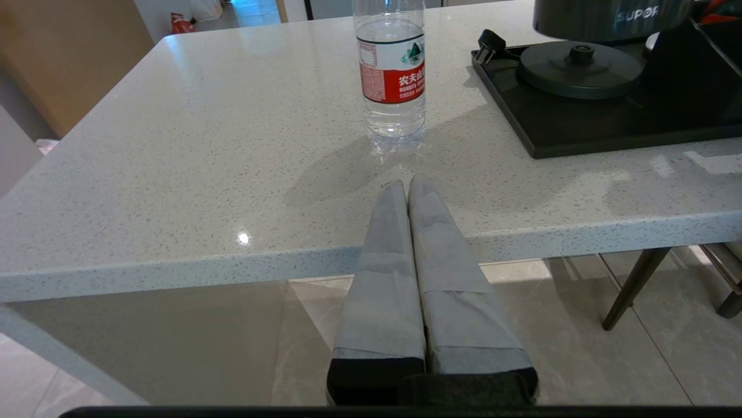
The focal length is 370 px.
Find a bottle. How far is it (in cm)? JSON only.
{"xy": [390, 19], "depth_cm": 29.6}
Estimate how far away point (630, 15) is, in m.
0.330
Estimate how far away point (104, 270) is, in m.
0.315
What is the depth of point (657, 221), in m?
0.302
